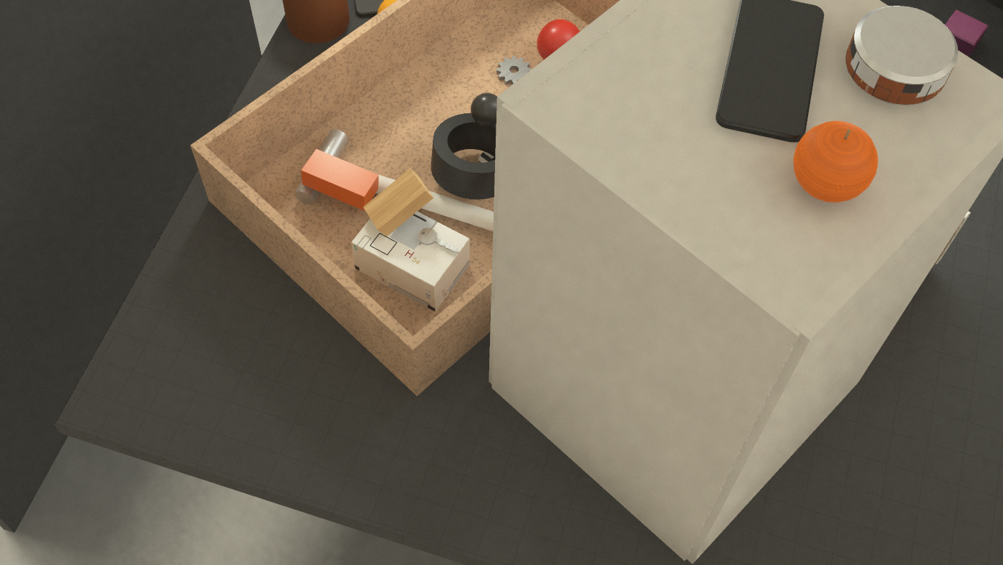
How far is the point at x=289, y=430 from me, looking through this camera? 4.6 feet
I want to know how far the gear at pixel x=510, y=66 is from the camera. 5.5 feet
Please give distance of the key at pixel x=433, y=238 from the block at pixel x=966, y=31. 2.1 feet
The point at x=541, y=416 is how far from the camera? 4.5 feet
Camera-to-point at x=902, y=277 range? 3.5 feet
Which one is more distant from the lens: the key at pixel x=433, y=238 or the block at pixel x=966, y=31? The key
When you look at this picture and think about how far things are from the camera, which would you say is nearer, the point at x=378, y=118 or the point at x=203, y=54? The point at x=378, y=118
